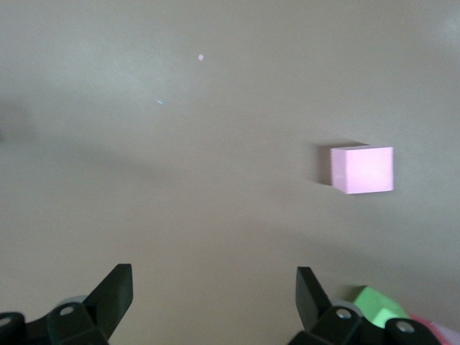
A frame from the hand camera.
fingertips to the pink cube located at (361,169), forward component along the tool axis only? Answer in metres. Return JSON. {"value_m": 0.214}
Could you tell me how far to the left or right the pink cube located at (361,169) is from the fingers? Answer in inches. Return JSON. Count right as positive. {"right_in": 7.2}
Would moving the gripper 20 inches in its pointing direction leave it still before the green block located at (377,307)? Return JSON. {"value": false}
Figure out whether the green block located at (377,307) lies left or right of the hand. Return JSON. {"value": "right"}
